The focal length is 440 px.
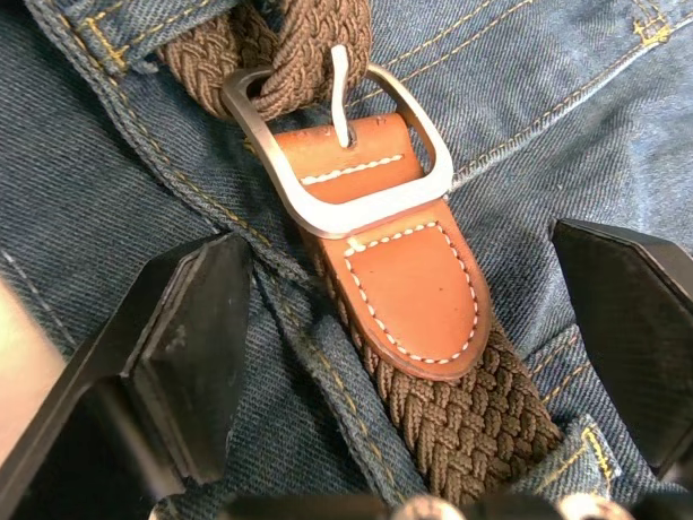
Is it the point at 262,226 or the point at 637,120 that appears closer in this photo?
the point at 262,226

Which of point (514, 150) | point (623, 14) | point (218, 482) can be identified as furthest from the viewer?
point (623, 14)

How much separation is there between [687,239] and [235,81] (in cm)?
14.0

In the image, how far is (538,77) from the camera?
0.139 m

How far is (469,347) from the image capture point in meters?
0.091

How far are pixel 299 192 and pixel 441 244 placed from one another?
3.3 cm

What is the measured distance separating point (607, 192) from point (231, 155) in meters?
0.105

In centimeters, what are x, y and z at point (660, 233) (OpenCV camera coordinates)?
(9.5, -0.8, 13.2)

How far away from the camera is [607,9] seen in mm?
160

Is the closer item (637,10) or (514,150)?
(514,150)

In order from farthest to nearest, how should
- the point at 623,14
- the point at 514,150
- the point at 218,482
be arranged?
the point at 623,14, the point at 514,150, the point at 218,482

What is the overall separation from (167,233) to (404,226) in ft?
0.168

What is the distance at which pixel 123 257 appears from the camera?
9.3cm

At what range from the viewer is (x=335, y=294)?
9.1 centimetres

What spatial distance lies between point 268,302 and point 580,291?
0.064 meters

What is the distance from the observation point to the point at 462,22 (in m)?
0.141

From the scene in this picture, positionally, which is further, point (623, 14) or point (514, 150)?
point (623, 14)

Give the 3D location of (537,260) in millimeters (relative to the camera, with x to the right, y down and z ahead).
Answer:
(49, 0, 113)

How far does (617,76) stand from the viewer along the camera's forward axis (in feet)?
0.498

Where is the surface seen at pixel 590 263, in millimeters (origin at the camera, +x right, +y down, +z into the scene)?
(46, 1, 84)

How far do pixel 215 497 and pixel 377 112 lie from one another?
99mm

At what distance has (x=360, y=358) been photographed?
0.092 m

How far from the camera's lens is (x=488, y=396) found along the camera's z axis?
0.092 metres
